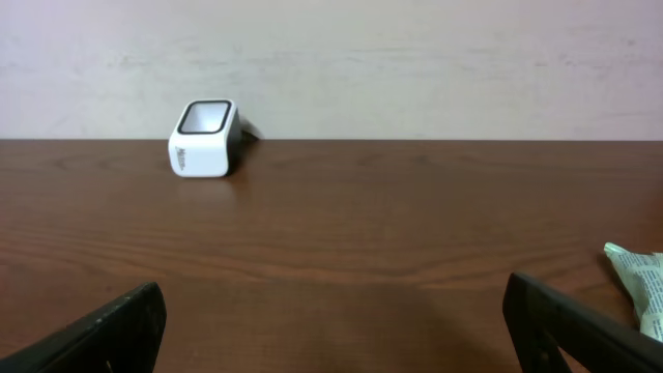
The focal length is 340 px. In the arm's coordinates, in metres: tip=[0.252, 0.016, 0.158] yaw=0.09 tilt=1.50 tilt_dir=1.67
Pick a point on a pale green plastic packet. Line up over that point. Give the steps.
Pale green plastic packet: at (638, 267)
Going straight down, the gripper lands: below the image
Gap right in the image ≈ 0.262 m
Gap up in the image ≈ 0.156 m
Image right, in the arm's axes = (cos(yaw), sin(yaw)) = (cos(0.09), sin(0.09)) = (0.996, 0.090)
Image up, in the arm's axes = (-sin(yaw), cos(yaw)) = (-0.090, 0.996)
Move = gap right × image right + gap up × image up = 0.262 × (0.996, 0.090) + 0.156 × (-0.090, 0.996) = (0.247, 0.179) m
New position = tip + move = (0.252, 0.016) + (0.247, 0.179) = (0.499, 0.195) m
Length of the move = √(0.247² + 0.179²) = 0.305 m
Lined up to begin with (within 0.02 m)? 0.305 ≥ 0.02, so no
